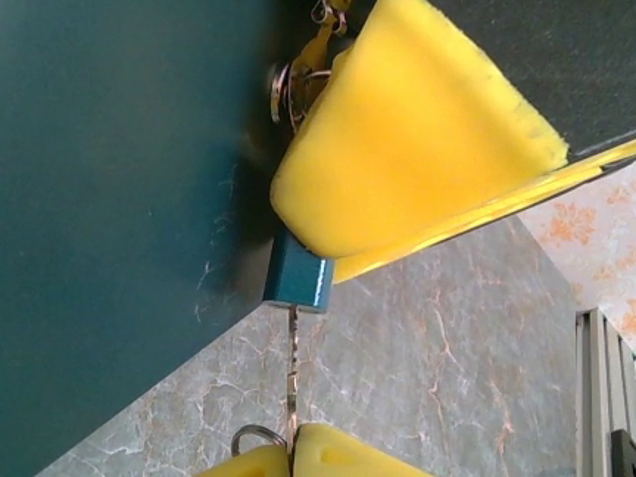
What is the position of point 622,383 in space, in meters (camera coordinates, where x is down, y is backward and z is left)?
(0.151, -0.617, -0.316)

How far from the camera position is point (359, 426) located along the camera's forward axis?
276 mm

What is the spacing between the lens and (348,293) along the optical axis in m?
0.33

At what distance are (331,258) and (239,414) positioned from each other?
150 millimetres

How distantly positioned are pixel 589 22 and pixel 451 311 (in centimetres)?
34.3

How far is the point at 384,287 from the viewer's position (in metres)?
0.36

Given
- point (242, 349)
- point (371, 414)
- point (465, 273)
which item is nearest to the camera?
point (242, 349)

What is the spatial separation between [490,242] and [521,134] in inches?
19.52

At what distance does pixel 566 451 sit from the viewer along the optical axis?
43.0 centimetres

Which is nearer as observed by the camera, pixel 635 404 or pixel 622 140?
pixel 622 140

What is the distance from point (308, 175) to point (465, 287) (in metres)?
0.39

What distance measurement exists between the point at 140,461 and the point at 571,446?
0.37m

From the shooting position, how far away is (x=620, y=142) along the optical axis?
3.26 inches

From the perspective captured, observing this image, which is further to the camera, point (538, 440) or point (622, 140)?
point (538, 440)

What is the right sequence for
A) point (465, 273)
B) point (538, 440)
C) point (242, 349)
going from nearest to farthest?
point (242, 349), point (538, 440), point (465, 273)

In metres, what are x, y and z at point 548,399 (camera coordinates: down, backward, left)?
(0.126, -0.458, -0.179)

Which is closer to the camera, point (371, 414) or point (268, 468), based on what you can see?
point (268, 468)

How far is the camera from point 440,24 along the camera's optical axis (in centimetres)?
8.0

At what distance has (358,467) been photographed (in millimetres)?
79

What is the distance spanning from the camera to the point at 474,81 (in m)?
0.08

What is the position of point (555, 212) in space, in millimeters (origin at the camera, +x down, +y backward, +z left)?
(-29, -681, -272)

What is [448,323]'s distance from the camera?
15.83 inches

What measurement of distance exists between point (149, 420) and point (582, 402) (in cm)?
45.2
